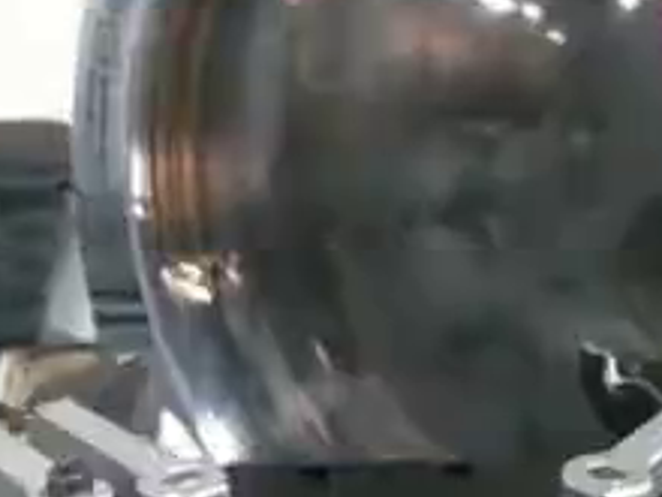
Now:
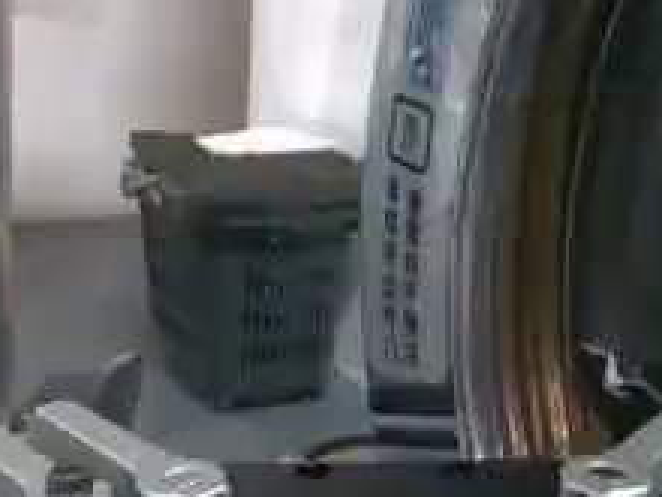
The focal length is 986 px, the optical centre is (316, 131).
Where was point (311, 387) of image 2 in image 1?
[27, 336]
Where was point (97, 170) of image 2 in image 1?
out of view
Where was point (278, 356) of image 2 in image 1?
out of view
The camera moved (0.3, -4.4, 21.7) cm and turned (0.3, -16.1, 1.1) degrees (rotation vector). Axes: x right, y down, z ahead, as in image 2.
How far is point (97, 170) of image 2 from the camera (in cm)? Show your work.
Same point in image 1: out of view, so can't triangulate
Estimated depth ≈ 317.9 cm
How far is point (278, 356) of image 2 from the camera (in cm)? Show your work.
Same point in image 1: out of view, so can't triangulate
Estimated depth ≈ 172.7 cm
